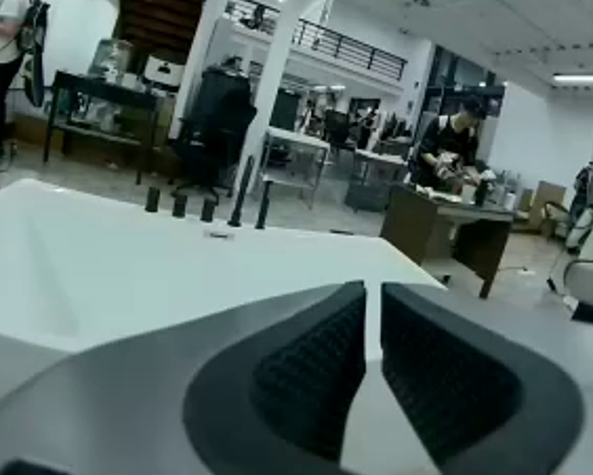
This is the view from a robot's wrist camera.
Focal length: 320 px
* **nearest pick (the spot at pixel x=106, y=274, the spot at pixel x=202, y=137):** spot at pixel x=106, y=274
* **3D distance between the spot at pixel x=545, y=28 and the spot at pixel x=148, y=78 (m):** 5.38
* **lens-to-spot at pixel x=417, y=95 distance (m):** 5.31
* **the spot at pixel x=148, y=78 camera distance (m):** 3.92
* **straight-line distance the spot at pixel x=106, y=274 to the spot at pixel x=474, y=51 (m):** 5.27
* **the spot at pixel x=545, y=28 distance from lens (m):** 2.56
